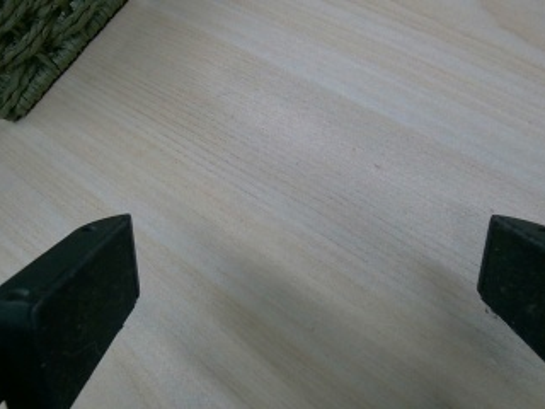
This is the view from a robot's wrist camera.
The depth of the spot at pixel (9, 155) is 0.156 m.
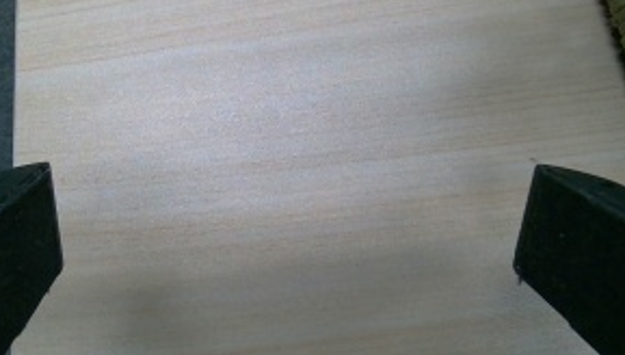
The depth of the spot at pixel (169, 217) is 0.113 m.
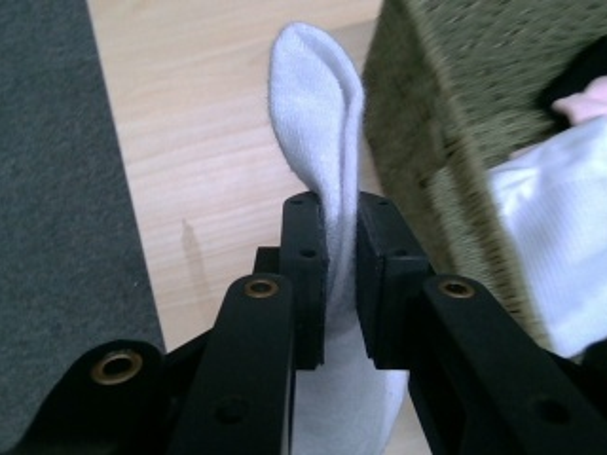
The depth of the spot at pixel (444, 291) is 0.075 m.
